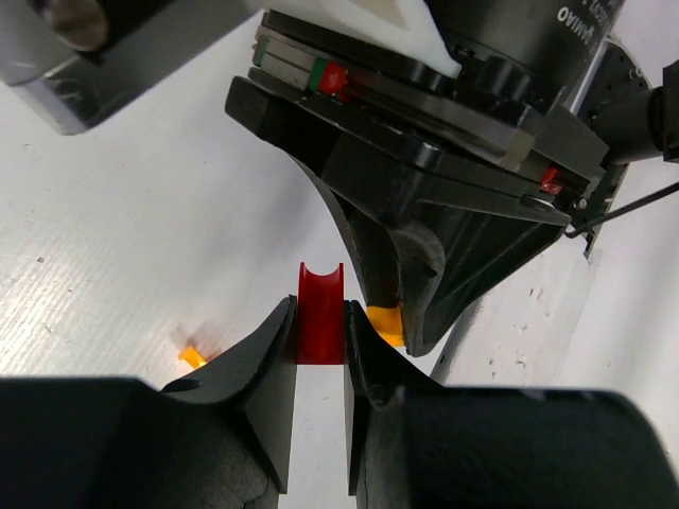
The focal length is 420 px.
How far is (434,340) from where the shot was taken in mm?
174

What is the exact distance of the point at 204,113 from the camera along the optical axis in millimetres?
271

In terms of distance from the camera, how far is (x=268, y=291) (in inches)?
11.38

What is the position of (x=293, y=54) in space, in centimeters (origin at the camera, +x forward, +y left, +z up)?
(9.3, 1.0, 4.6)

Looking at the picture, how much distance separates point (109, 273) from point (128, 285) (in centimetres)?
1.3

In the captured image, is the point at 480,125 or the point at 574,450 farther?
the point at 480,125

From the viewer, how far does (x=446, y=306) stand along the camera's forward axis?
159mm

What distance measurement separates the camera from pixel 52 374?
236mm

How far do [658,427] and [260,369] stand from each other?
600 mm

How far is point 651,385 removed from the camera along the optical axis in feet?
1.607

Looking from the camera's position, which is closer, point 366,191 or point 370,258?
point 366,191

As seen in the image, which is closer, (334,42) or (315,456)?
(315,456)

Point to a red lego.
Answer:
[320, 310]

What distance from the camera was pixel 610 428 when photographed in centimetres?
3.3

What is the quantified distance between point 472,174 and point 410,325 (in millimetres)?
86

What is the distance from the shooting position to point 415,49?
0.074 meters

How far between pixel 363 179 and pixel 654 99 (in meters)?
0.409

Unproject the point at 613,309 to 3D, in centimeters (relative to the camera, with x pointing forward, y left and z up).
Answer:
(46.2, -31.0, -5.8)
